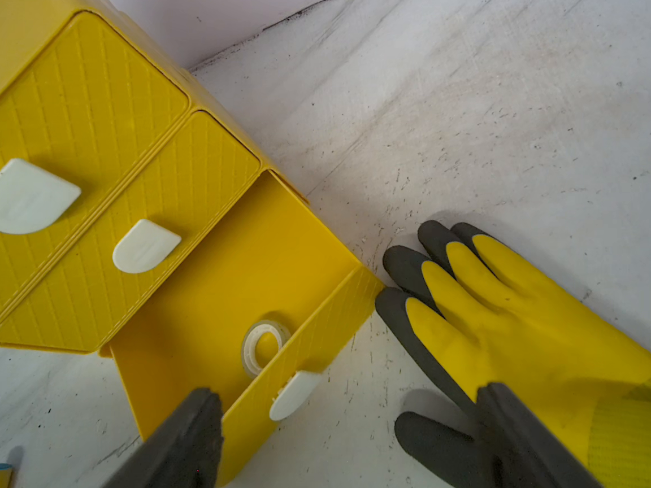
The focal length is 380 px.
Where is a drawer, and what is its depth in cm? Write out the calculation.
Location: (81, 303)
Endpoints: (40, 347), (233, 137)
Span in pixels = sqrt((233 - 40)^2 + (347 - 137)^2) = 285 px
Actual span ≈ 18.4 cm
Depth = focal length * actual span / span in pixels = 380 * 18.4 / 285 = 24.5 cm
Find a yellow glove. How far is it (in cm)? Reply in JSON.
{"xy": [480, 315], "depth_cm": 23.4}
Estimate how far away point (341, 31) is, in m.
0.447
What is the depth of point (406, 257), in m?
0.273
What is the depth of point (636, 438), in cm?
17.3
